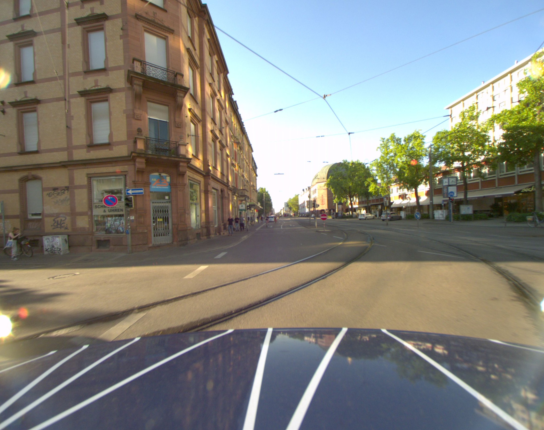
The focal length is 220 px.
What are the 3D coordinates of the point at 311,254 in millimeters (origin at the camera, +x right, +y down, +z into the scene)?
(1722, 1731, 9683)

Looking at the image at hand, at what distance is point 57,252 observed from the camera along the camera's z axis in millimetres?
11429

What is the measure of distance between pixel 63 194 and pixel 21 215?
3.12 meters

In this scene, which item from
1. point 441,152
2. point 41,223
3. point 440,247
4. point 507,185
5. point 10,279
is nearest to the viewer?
point 10,279

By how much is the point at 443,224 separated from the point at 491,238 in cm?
1524

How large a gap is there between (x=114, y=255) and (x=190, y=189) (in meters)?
5.92

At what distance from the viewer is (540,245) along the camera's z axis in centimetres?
970

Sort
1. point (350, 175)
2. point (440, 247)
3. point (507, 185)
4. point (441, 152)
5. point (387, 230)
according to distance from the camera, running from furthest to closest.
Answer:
point (350, 175)
point (441, 152)
point (507, 185)
point (387, 230)
point (440, 247)

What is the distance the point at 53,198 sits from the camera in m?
12.0

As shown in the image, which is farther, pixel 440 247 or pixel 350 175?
pixel 350 175

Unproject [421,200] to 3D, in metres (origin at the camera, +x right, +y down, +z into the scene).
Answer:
(28.98, -2.87, 43.22)

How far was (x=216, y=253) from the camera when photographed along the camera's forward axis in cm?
1070

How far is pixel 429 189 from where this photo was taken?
135 ft

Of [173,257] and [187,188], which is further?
[187,188]

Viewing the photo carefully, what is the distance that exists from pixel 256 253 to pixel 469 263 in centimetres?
764

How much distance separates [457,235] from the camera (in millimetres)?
14184

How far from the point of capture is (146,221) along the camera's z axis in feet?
37.8

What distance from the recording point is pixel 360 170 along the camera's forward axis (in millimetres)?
63665

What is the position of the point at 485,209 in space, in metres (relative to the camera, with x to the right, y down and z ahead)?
(30.81, -0.83, 32.24)

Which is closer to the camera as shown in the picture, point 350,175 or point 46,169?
point 46,169

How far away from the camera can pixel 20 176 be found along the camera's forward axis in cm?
1230

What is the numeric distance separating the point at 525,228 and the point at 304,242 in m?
17.4

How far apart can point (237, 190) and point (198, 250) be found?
1696 cm
